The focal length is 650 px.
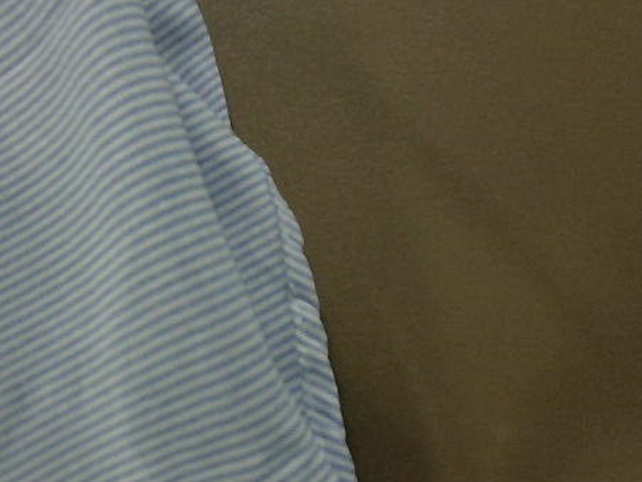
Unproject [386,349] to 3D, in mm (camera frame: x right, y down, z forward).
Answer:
(15, 26, 157)

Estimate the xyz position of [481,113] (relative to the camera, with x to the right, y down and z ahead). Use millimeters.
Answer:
(39, -31, 161)

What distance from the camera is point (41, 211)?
14.1 centimetres

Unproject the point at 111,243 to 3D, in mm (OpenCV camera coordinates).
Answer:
(-44, 1, 135)

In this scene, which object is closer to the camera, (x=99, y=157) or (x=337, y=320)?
(x=99, y=157)

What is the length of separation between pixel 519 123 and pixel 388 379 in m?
0.069

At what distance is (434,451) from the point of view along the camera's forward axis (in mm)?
155

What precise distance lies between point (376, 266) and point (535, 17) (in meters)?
0.073

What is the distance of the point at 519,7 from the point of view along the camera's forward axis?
6.44 inches

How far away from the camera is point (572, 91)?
0.163 metres

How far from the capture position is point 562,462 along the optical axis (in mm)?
157

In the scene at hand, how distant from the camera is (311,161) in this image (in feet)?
0.521

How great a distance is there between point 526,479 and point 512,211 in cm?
6.2

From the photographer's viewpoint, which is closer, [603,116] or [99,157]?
[99,157]

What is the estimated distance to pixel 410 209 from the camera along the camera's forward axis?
0.521 feet

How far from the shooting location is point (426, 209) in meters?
0.159

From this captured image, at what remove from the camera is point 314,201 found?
0.519 feet

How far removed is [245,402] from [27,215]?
63 mm

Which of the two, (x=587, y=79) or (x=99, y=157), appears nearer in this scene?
(x=99, y=157)

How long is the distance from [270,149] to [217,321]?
0.156 ft

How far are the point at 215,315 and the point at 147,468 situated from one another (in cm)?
3.5
